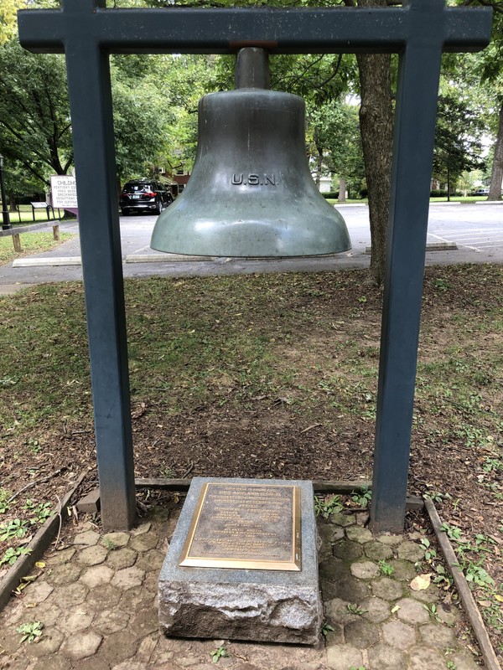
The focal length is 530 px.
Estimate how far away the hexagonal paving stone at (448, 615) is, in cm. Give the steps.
Edge pixels: (437, 618), (458, 618)
Real span: about 9.5 cm
Span in pixels = 458 - 437 = 21 px
Distance = focal length * real span / span in pixels = 530 * 9.5 / 21 = 239.8 cm
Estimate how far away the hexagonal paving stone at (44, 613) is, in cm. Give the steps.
Edge pixels: (32, 609), (55, 621)
Real span: about 11.7 cm
Span in pixels = sqrt((55 - 32)^2 + (621 - 609)^2) = 26 px
Distance = focal length * real span / span in pixels = 530 * 11.7 / 26 = 238.5 cm
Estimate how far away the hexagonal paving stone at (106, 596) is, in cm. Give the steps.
Edge pixels: (88, 604), (120, 590)
Real span: about 15.8 cm
Span in pixels = sqrt((120 - 88)^2 + (604 - 590)^2) = 35 px
Distance = focal length * real span / span in pixels = 530 * 15.8 / 35 = 239.3 cm
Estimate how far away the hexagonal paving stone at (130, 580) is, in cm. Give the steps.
Edge pixels: (111, 583), (144, 573)
Real span: about 16.8 cm
Span in pixels = sqrt((144 - 111)^2 + (583 - 573)^2) = 34 px
Distance = focal length * real span / span in pixels = 530 * 16.8 / 34 = 261.9 cm
